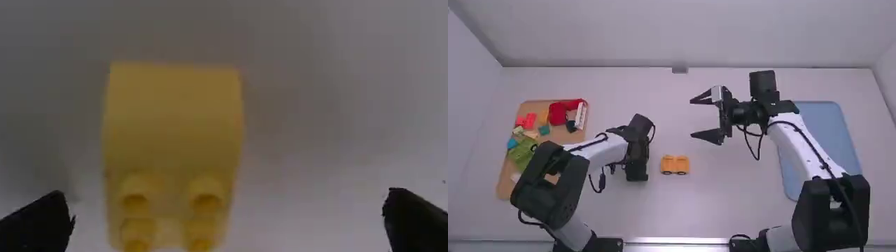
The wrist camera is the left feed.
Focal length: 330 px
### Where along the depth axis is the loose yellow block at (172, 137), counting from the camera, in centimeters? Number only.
7.0

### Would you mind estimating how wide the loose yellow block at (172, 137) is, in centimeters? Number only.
3.0

